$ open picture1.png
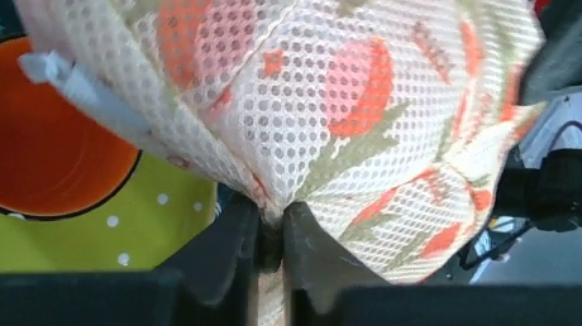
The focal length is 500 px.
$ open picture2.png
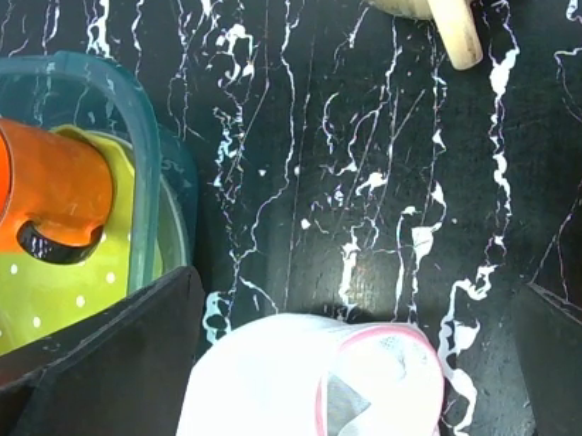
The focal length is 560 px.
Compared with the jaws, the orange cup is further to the left in the image.
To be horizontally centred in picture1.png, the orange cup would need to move right.
